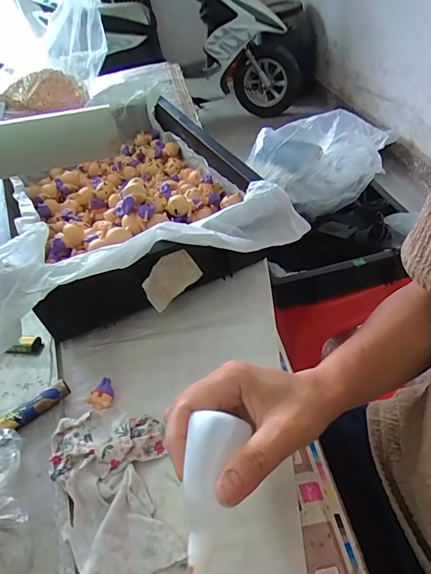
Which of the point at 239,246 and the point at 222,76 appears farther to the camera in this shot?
the point at 222,76

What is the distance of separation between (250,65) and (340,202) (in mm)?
1758

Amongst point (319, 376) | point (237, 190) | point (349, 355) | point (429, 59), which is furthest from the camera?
point (429, 59)

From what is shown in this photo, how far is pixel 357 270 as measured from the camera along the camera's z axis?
700mm

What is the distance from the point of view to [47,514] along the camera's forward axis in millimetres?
327

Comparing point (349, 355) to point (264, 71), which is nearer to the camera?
point (349, 355)

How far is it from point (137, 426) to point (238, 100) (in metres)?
2.406

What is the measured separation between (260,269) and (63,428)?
286mm

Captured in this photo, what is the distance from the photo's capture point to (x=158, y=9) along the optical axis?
2.059 meters

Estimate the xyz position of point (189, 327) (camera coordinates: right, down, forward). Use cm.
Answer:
(-3.0, 4.6, 45.7)

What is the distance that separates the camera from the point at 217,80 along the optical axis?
7.566ft

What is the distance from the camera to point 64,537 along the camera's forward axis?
310 mm

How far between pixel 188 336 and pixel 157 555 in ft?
0.683

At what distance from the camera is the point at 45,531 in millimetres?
318

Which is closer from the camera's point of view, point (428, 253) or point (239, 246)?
point (428, 253)

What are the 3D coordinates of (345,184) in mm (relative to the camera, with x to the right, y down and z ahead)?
(263, -207, 818)

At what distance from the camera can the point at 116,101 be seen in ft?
2.461

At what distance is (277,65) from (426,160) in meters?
1.096

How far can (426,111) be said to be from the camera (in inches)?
62.99

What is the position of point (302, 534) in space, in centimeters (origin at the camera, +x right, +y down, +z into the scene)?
(6.4, 18.3, 30.0)

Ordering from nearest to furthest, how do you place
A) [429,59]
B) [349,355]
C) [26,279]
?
[349,355], [26,279], [429,59]

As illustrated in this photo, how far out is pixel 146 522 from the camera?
31.4 centimetres

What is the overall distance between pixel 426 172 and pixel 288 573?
174.6 cm
